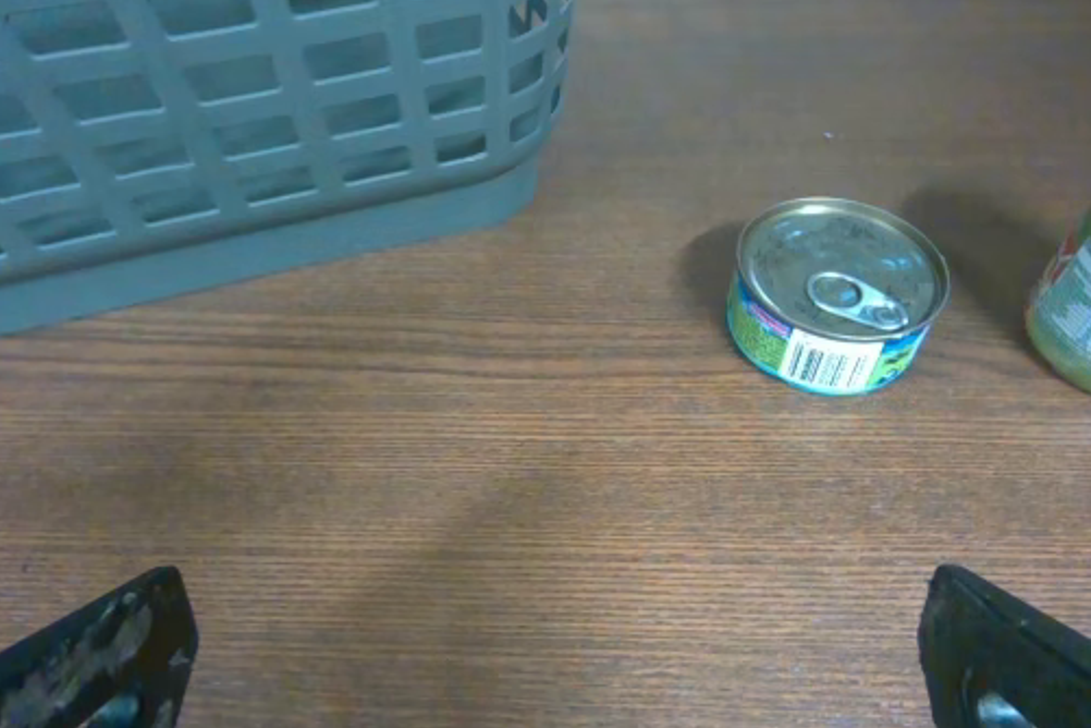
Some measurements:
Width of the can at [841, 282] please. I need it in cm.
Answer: approximately 7.1 cm
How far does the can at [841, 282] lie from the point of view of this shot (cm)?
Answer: approximately 25.6 cm
